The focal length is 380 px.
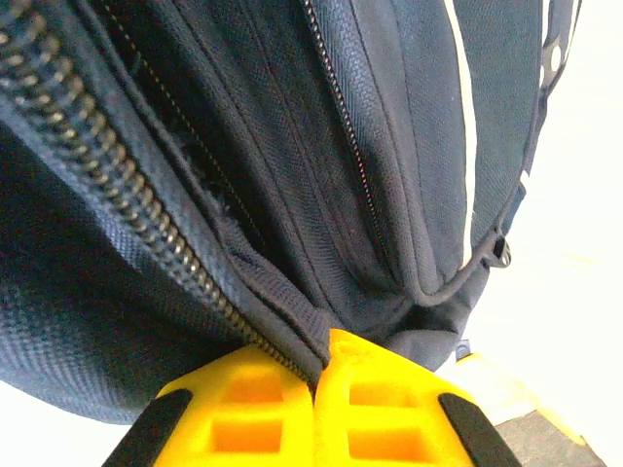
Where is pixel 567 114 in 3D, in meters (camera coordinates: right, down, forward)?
(0.389, -0.178, 0.572)

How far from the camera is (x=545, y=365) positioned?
2.333 ft

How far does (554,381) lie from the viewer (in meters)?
0.69

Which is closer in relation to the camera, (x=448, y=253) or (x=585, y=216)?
(x=448, y=253)

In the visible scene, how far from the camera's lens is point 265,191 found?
0.256 feet

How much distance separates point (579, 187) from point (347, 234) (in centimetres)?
73.0

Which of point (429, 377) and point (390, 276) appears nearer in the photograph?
point (429, 377)

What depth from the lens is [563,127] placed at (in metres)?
0.59

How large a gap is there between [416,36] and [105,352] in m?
0.10

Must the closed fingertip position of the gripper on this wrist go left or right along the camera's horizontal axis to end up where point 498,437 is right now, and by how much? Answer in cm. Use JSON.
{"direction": "right", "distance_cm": 2.6}

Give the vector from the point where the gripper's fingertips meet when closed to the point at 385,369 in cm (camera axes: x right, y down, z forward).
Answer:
(1.3, -0.4, -2.4)

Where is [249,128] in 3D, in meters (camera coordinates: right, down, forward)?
(-0.012, -0.020, 0.074)

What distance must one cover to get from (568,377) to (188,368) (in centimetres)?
82.0

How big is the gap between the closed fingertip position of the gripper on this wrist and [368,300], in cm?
3.3

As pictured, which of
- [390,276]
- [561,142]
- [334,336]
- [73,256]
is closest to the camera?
[73,256]

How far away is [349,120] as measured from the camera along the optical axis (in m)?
0.09

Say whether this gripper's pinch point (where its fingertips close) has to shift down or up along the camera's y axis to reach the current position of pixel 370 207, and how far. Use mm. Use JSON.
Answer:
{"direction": "up", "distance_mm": 36}

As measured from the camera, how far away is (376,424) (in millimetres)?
58

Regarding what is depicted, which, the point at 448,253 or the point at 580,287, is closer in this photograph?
the point at 448,253

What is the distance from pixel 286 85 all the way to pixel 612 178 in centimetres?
73.0

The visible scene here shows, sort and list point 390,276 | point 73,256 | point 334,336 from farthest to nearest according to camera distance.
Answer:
point 390,276
point 334,336
point 73,256

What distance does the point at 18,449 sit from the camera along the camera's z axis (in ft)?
0.40

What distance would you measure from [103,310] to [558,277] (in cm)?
93.4

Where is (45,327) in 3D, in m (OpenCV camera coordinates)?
(-0.043, 0.016, 0.061)

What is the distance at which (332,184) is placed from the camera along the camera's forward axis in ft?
0.31

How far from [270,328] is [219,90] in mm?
43

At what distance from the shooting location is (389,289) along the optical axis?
123 mm
